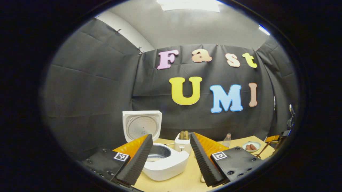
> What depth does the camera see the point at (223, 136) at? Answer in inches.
28.2in
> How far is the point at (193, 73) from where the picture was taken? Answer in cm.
89.7cm
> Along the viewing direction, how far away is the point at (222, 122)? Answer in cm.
73.6cm
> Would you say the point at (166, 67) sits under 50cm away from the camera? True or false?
false
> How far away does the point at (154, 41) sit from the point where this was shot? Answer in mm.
2453mm
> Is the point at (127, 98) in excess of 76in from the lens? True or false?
false
